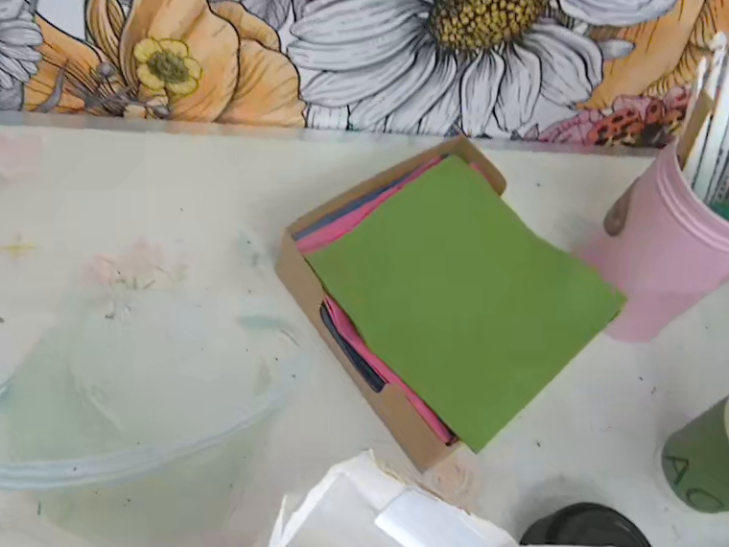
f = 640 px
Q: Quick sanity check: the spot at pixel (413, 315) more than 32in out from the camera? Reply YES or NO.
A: NO
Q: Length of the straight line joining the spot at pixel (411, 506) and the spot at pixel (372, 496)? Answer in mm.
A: 16mm
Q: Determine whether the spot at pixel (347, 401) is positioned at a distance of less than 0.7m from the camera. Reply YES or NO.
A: YES
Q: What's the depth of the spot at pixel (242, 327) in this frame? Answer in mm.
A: 526mm
